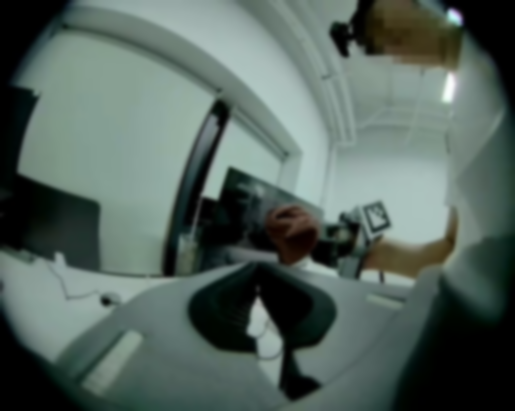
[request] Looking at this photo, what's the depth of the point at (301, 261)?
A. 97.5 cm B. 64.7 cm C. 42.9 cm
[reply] B. 64.7 cm
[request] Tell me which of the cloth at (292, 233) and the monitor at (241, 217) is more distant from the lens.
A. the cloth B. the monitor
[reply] B. the monitor
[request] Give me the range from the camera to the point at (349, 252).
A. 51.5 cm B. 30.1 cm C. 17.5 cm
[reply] C. 17.5 cm
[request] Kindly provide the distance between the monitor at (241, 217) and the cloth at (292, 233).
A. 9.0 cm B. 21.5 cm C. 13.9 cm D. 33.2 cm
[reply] B. 21.5 cm
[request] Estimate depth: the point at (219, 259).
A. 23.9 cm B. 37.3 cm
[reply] B. 37.3 cm
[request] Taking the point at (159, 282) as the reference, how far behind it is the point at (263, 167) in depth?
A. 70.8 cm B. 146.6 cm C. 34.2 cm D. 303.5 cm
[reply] A. 70.8 cm
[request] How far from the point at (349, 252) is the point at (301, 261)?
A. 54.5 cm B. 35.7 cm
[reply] A. 54.5 cm
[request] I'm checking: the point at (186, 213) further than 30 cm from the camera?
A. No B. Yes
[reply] B. Yes
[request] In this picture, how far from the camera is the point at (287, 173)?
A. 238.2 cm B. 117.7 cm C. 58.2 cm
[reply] B. 117.7 cm
